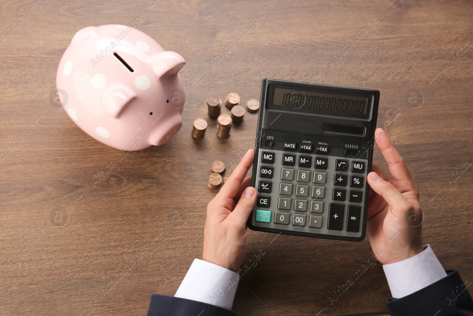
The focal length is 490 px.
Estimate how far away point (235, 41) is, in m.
0.773
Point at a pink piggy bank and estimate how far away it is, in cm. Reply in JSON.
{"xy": [122, 87], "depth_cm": 59.1}
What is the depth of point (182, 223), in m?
0.708
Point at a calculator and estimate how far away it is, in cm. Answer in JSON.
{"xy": [314, 159], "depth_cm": 65.7}
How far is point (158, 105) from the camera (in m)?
0.616
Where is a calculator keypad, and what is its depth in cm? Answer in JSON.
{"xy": [309, 191], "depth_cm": 65.3}
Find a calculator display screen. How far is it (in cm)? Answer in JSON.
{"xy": [320, 101], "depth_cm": 65.6}
